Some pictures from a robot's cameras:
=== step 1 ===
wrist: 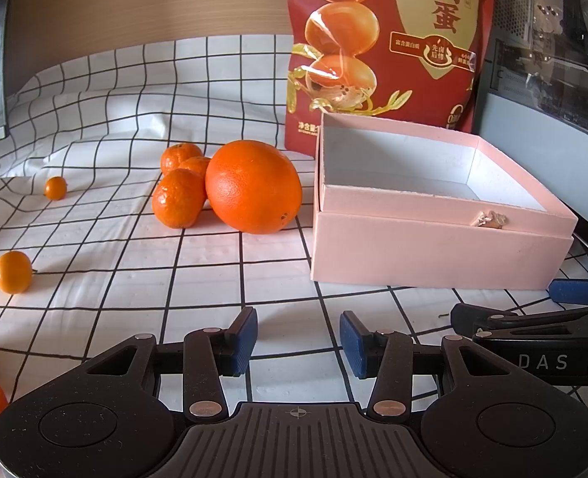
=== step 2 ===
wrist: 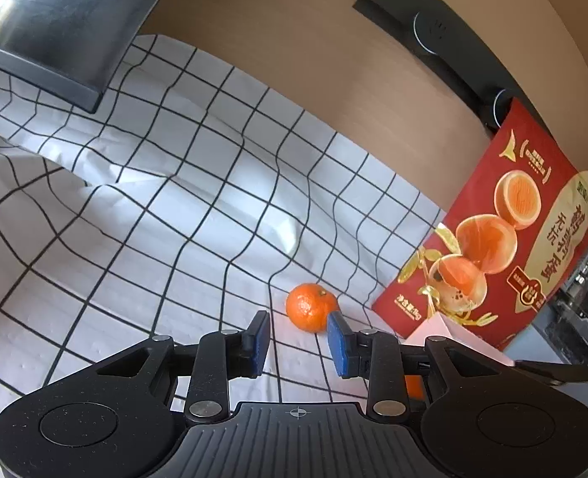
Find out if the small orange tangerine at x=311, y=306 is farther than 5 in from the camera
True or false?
true

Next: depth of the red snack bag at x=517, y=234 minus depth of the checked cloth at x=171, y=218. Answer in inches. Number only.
2.7

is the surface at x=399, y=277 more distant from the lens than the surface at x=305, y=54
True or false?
true

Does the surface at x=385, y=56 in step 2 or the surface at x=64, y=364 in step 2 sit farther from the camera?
surface at x=385, y=56 in step 2

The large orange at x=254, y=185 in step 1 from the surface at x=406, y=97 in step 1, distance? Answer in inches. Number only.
9.4

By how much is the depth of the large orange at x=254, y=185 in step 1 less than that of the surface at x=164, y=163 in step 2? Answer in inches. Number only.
2.9

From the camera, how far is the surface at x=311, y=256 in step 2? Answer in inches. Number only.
13.2

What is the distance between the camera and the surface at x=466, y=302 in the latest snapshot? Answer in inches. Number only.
13.8

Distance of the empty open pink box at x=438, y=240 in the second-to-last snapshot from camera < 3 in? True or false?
false

